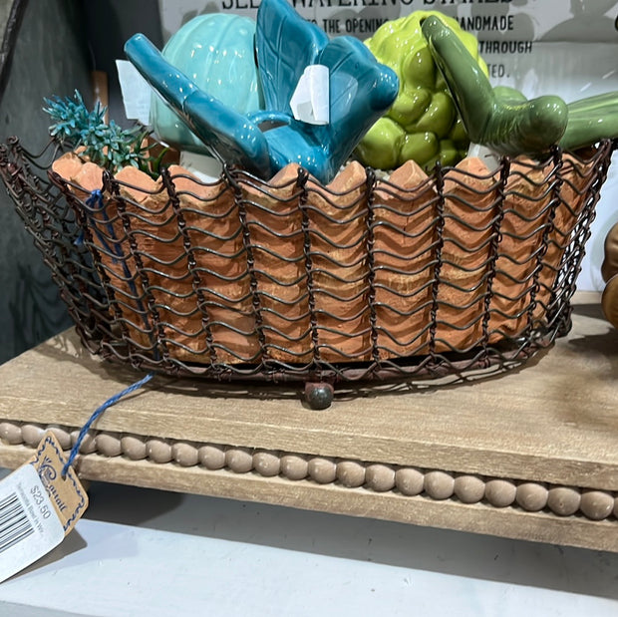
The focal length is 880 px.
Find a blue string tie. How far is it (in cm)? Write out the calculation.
Pixel: (98, 415)
Opposite edges: (62, 475), (152, 372)
Size in pixels = sqrt((152 - 62)^2 + (475 - 372)^2) = 137 px
Physical size: about 6.5 cm
Depth = focal length * physical size / size in pixels = 880 * 6.5 / 137 = 41.8 cm
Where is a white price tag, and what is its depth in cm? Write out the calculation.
Pixel: (134, 92)
Opposite edges: (124, 60), (145, 125)
Size in pixels = sqrt((145 - 124)^2 + (125 - 60)^2) = 68 px
Physical size: about 3.6 cm
Depth = focal length * physical size / size in pixels = 880 * 3.6 / 68 = 46.6 cm
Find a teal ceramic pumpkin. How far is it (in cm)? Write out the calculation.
Pixel: (210, 72)
Opposite edges: (171, 145), (239, 16)
Size in pixels = sqrt((239 - 171)^2 + (145 - 16)^2) = 146 px
Physical size: about 7.3 cm
Depth = focal length * physical size / size in pixels = 880 * 7.3 / 146 = 44.0 cm
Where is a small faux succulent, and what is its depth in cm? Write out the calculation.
Pixel: (99, 135)
Opposite edges: (45, 107), (157, 167)
Size in pixels = sqrt((157 - 45)^2 + (167 - 107)^2) = 127 px
Physical size: about 6.3 cm
Depth = focal length * physical size / size in pixels = 880 * 6.3 / 127 = 43.7 cm
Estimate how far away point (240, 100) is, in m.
0.446
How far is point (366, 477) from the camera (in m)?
0.400
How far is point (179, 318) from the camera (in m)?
0.418
